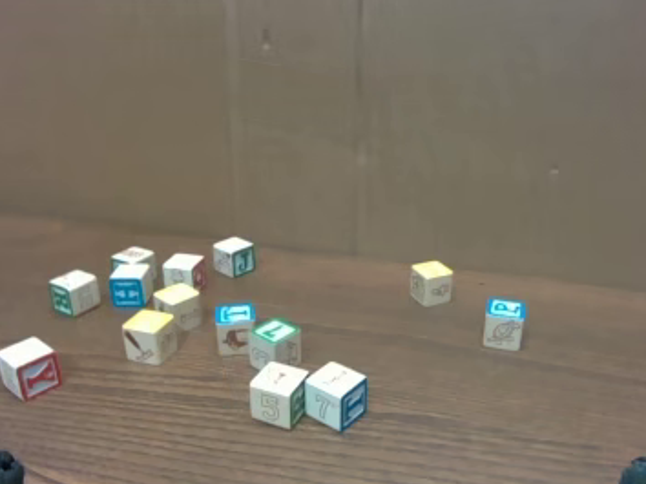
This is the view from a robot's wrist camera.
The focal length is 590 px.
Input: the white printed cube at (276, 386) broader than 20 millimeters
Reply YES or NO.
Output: YES.
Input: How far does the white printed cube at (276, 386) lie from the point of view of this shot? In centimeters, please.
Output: Approximately 39.2 centimeters.
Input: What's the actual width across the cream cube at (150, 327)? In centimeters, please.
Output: Approximately 4.2 centimeters.
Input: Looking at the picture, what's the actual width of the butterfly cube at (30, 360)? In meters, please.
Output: Approximately 0.041 meters.
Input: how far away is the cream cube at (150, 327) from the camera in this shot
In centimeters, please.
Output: Approximately 45.7 centimeters.
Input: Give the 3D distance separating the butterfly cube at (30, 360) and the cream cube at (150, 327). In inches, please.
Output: Approximately 3.4 inches.
